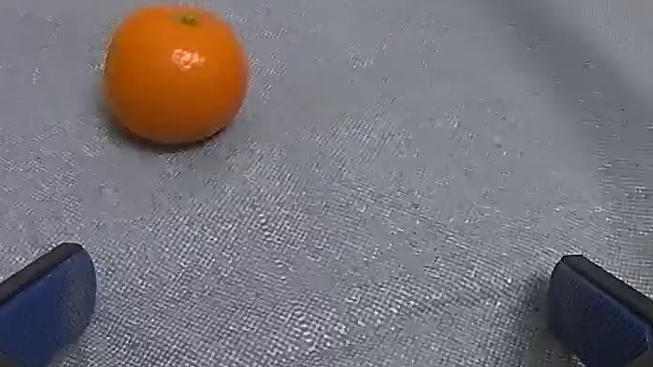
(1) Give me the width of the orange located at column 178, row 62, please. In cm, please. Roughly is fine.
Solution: roughly 4 cm
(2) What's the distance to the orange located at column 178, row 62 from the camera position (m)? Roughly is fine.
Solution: roughly 0.18 m
